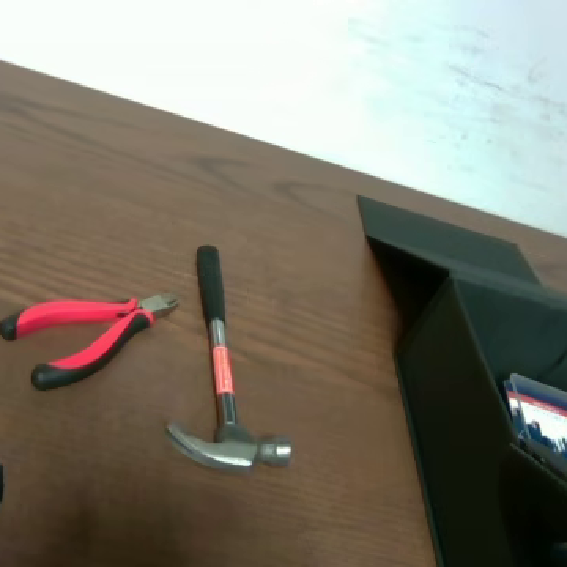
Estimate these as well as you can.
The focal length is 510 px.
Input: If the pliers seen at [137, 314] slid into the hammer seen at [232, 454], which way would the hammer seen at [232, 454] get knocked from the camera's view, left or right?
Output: right
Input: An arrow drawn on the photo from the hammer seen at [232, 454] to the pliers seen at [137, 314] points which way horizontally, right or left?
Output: left
